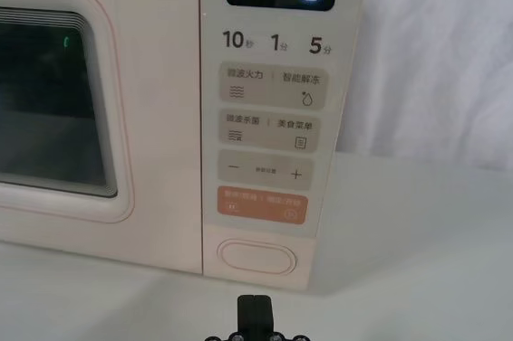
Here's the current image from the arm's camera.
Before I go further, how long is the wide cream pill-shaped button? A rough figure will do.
Roughly 6 centimetres at its longest.
